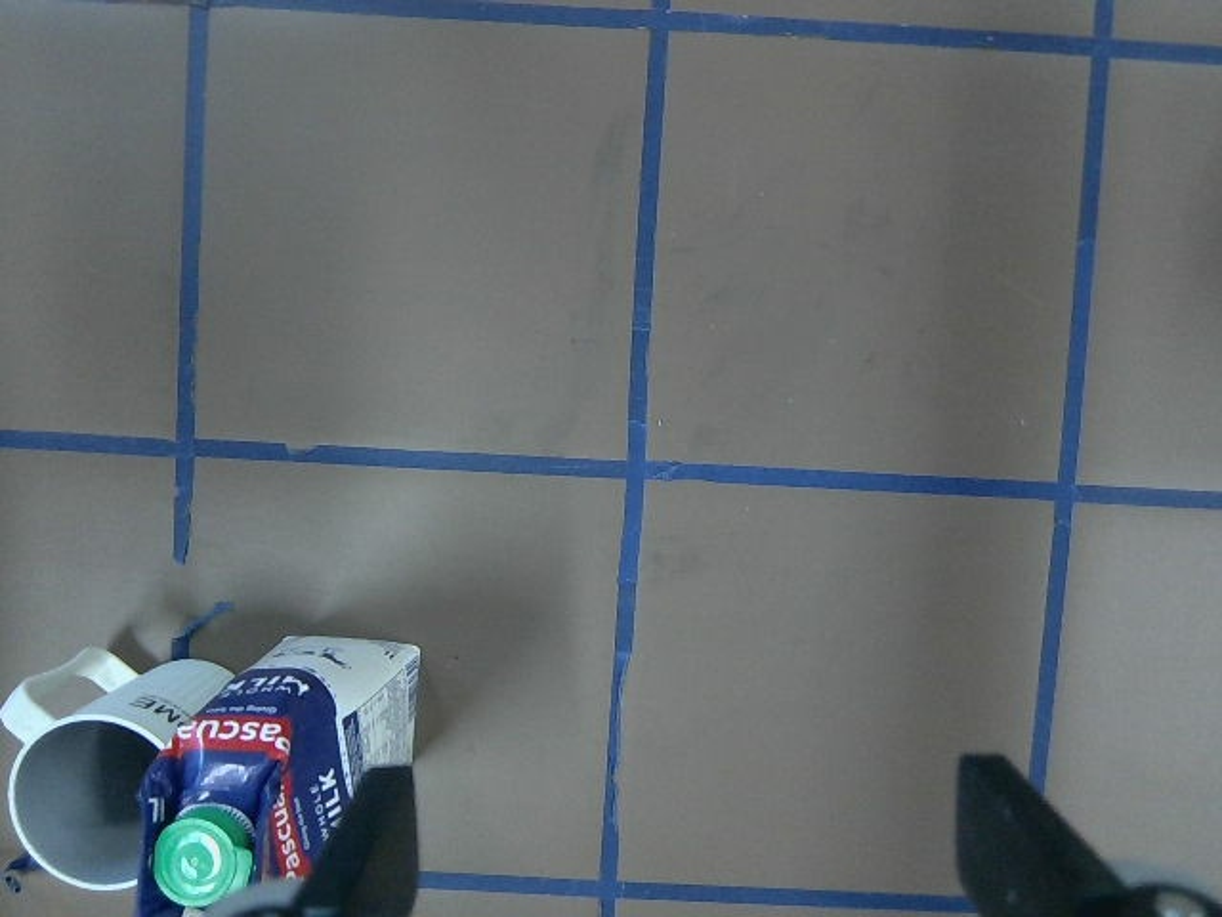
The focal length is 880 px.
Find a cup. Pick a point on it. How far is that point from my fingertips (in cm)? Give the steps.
Where the fingertips would meet: pixel (682, 784), depth ≈ 16.0 cm
Cup: pixel (83, 763), depth ≈ 44.1 cm
Ahead = object depth - fingertip depth = 44.1 - 16.0 = 28.1 cm
Right of the fingertips ≈ -28.2 cm
Down from the fingertips ≈ 9.6 cm
Straight-line distance = sqrt(ahead^2 + right^2 + down^2) = sqrt(28.1^2 + (-28.2)^2 + 9.6^2) = 41.0 cm
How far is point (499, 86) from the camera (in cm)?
46.5
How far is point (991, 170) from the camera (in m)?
0.471
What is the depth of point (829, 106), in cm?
46.8
